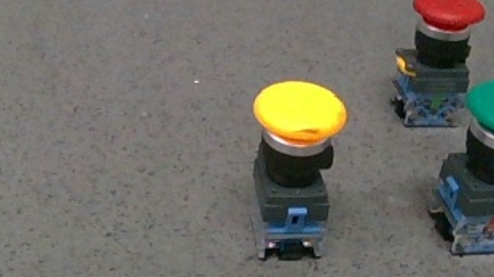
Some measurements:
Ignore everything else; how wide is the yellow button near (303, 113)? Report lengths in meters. 0.039 m
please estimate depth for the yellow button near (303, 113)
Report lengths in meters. 0.266 m
